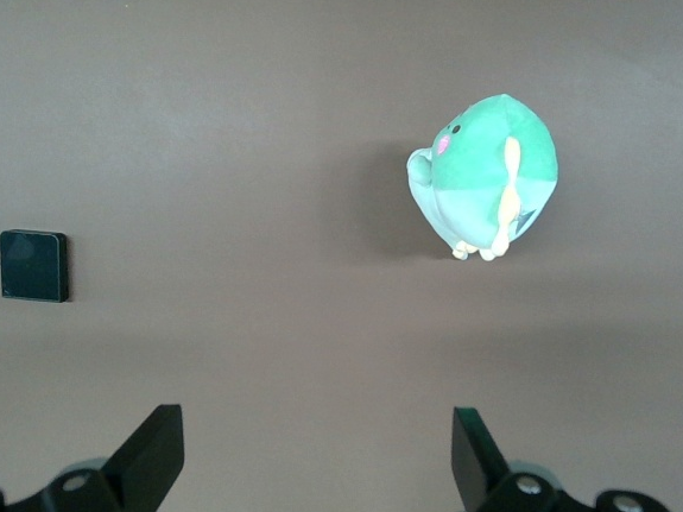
camera-nearest of the spot at (83, 480) and the spot at (576, 227): spot at (83, 480)
straight-line distance the spot at (232, 117) to the spot at (576, 227) (centimeters): 42.4
distance camera to the spot at (232, 117) (centimeters): 53.5
the spot at (330, 480) depth value (centimeters): 59.9
the spot at (374, 168) depth (centimeters): 53.5
lens-to-spot at (289, 210) distance (centimeters): 54.8
distance camera to the spot at (632, 43) (centimeters): 50.0
